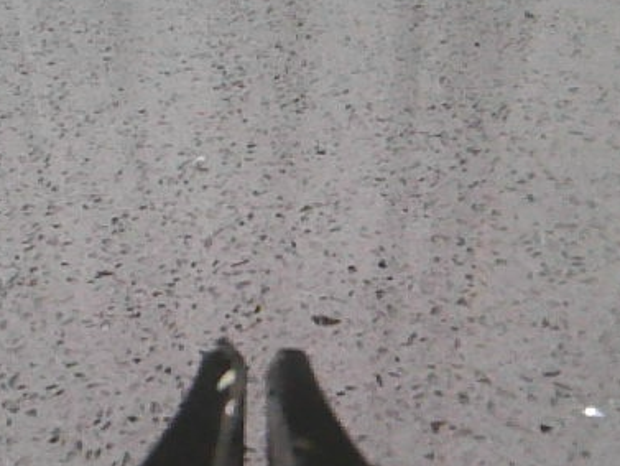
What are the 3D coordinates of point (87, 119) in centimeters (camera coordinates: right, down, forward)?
(-7.0, -3.6, 25.0)

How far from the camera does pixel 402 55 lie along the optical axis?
283mm

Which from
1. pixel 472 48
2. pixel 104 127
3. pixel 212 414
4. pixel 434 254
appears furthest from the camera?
pixel 472 48

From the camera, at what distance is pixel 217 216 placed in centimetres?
21.5

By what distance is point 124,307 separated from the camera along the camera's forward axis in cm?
18.8

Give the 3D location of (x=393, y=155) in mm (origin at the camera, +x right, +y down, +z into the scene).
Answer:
(24, -23, 237)

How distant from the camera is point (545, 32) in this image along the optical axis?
297mm

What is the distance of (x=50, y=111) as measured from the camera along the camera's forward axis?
0.254m

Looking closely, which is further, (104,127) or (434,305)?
(104,127)

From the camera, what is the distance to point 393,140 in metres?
0.243

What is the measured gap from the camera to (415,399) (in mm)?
170

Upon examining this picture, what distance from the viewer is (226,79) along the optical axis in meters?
0.270

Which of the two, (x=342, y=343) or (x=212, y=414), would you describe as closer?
(x=212, y=414)

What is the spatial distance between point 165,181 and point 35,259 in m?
0.044

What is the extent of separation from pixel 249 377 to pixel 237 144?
0.147m

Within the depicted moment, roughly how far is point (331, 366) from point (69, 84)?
14.7 centimetres

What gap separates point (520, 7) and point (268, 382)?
9.89 inches

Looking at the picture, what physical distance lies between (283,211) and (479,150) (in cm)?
6.4

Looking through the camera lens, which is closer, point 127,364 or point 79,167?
point 127,364

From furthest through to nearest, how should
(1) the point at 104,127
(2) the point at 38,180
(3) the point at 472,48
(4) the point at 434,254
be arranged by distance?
(3) the point at 472,48
(1) the point at 104,127
(2) the point at 38,180
(4) the point at 434,254

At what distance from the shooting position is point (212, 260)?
0.660 ft

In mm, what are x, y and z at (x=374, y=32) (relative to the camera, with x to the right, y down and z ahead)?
(24, -74, 298)

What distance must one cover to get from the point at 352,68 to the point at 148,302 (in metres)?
0.125
